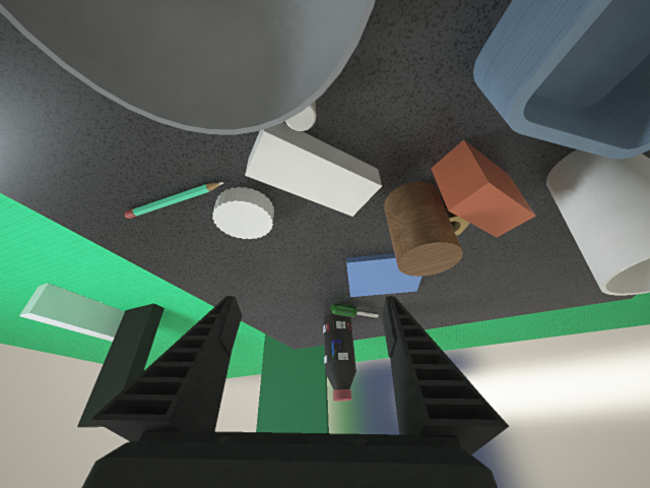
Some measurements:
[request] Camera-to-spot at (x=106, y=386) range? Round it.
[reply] 205 cm, roughly.
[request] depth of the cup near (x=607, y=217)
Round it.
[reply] Depth: 19 cm.
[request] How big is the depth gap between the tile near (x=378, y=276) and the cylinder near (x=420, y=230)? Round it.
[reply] The tile near (x=378, y=276) is farther by 15 cm.
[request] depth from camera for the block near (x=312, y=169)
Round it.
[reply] Roughly 20 cm from the viewpoint.
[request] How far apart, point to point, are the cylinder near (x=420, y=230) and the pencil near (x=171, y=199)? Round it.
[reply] Estimated: 22 cm.
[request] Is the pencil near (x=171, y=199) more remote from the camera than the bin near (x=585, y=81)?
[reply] yes
